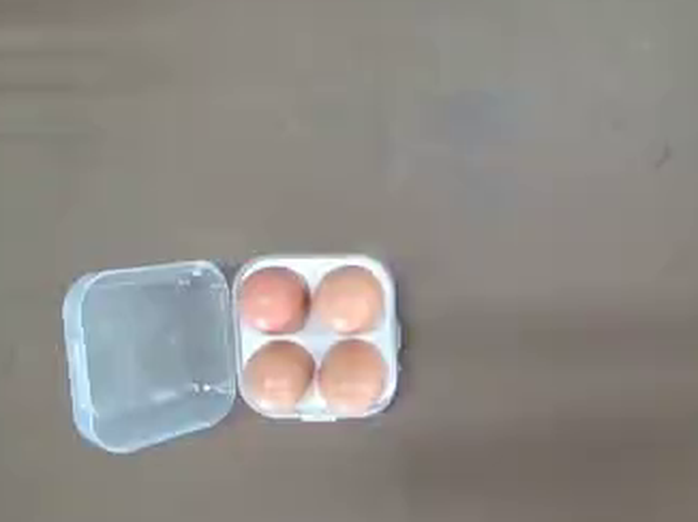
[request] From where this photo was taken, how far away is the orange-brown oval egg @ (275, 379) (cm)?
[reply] 50.0 centimetres, roughly.
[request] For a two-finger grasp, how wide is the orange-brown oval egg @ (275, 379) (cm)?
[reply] Approximately 4.5 centimetres.
